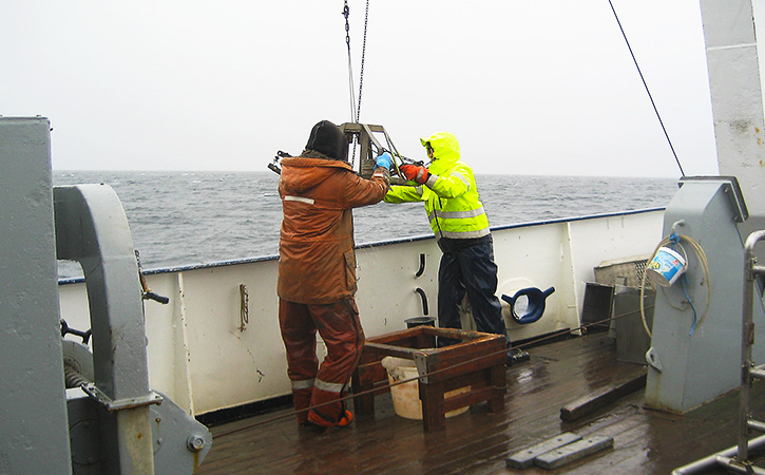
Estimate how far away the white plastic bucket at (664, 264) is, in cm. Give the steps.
Endpoints: (677, 251), (655, 284)
Physical size ≈ 20.9 cm
Apparent size = sqrt((677 - 655)^2 + (284 - 251)^2) = 40 px
Focal length ≈ 700 px
Depth = focal length * physical size / apparent size = 700 * 20.9 / 40 = 365.7 cm
